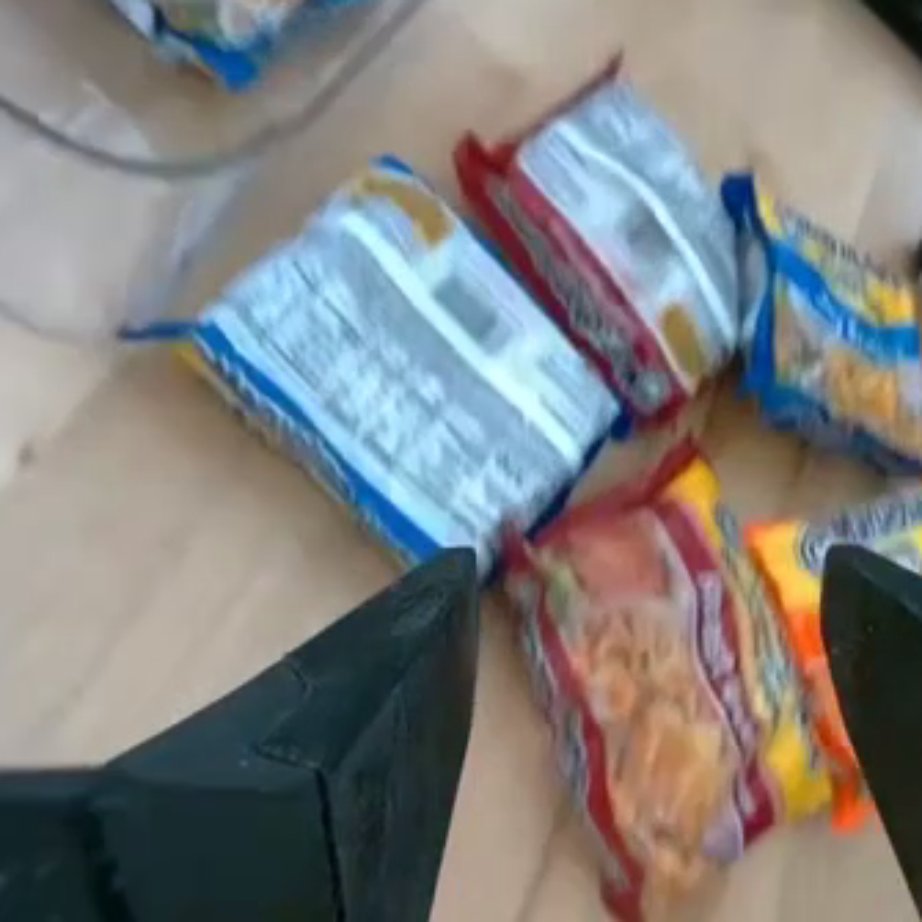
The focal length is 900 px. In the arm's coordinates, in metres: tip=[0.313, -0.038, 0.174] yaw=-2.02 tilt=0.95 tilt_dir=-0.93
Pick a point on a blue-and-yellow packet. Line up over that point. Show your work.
Blue-and-yellow packet: pixel (832, 331)
Where the gripper would land: (262, 742)
Error right in the picture ≈ 0.194 m
Error up in the picture ≈ 0.171 m
Picture right, in the arm's axes = (cos(yaw), sin(yaw)) = (cos(-2.02), sin(-2.02)) = (-0.434, -0.901)
Picture up, in the arm's axes = (-sin(yaw), cos(yaw)) = (0.901, -0.434)
Move = error right · picture right + error up · picture up = 0.194 · (-0.434, -0.901) + 0.171 · (0.901, -0.434) = (0.070, -0.249) m
New position = tip + move = (0.313, -0.038) + (0.070, -0.249) = (0.383, -0.287) m
Distance to move = √(0.070² + (-0.249)²) = 0.259 m
Lined up to begin with (within 0.02 m)? 0.259 ≥ 0.02, so no
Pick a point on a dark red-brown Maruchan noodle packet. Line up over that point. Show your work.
Dark red-brown Maruchan noodle packet: pixel (595, 202)
Where the gripper would land: (262, 742)
Error right in the picture ≈ 0.083 m
Error up in the picture ≈ 0.196 m
Picture right, in the arm's axes = (cos(yaw), sin(yaw)) = (cos(-2.02), sin(-2.02)) = (-0.434, -0.901)
Picture up, in the arm's axes = (-sin(yaw), cos(yaw)) = (0.901, -0.434)
Move = error right · picture right + error up · picture up = 0.083 · (-0.434, -0.901) + 0.196 · (0.901, -0.434) = (0.141, -0.160) m
New position = tip + move = (0.313, -0.038) + (0.141, -0.160) = (0.454, -0.198) m
Distance to move = √(0.141² + (-0.160)²) = 0.213 m
Lined up to begin with (within 0.02 m)? 0.213 ≥ 0.02, so no
